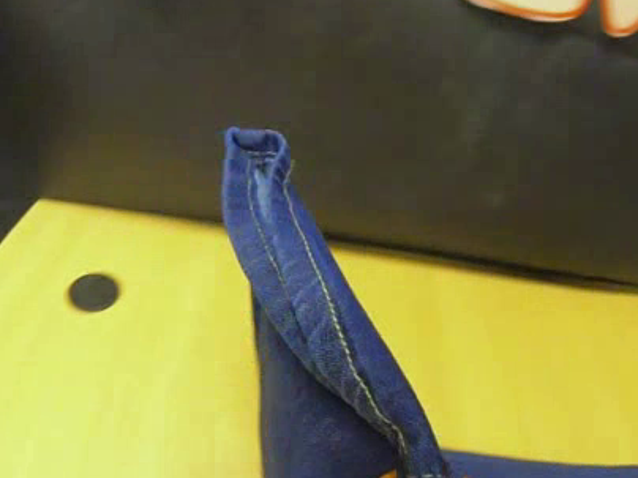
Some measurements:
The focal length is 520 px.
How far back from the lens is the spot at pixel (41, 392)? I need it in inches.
14.3

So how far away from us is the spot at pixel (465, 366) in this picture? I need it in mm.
447

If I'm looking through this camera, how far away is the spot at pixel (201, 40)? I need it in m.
0.404

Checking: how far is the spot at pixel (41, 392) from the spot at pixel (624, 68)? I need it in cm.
61.2

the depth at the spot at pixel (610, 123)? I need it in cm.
43.1

